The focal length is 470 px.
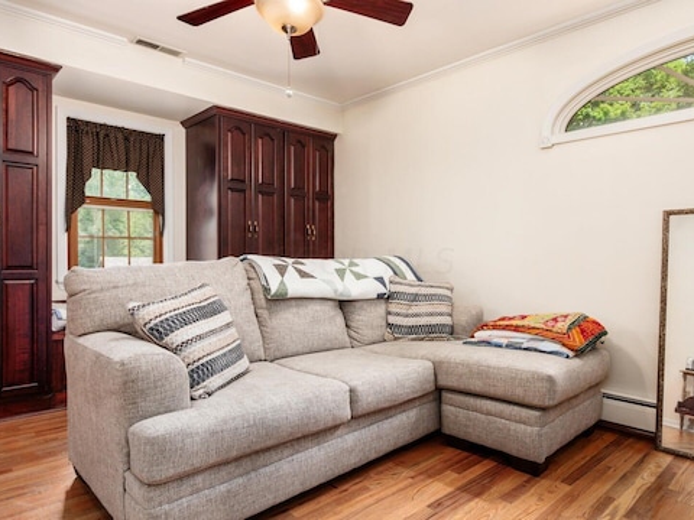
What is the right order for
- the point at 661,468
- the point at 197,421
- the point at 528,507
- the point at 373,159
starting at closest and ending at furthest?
1. the point at 197,421
2. the point at 528,507
3. the point at 661,468
4. the point at 373,159

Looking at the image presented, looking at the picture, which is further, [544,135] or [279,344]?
[544,135]

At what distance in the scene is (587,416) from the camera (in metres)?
2.54

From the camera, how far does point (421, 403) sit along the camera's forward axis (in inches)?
97.8

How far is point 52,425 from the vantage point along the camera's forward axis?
9.48 ft

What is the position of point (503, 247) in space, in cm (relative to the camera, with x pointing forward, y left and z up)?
(337, -115, 9)

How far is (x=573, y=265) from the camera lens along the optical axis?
9.82ft

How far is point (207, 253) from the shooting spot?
419 centimetres

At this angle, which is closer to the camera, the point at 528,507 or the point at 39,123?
the point at 528,507

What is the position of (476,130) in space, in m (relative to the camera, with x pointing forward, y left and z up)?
(3.56, -1.00, 0.99)

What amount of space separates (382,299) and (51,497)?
6.63 feet

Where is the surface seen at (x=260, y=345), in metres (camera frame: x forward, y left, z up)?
(2.50, 0.45, -0.46)

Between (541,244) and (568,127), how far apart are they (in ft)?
2.64

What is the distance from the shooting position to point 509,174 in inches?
131

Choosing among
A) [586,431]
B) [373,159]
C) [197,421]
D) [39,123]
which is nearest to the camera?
[197,421]

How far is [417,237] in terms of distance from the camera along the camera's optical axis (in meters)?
4.03

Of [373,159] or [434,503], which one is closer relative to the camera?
[434,503]

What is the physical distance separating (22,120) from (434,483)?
3.27 m

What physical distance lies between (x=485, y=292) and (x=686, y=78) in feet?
5.89

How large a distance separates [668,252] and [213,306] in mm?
2448

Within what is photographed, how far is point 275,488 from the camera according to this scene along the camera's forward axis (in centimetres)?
182

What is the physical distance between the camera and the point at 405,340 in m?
3.02

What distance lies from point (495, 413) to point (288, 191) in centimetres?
292
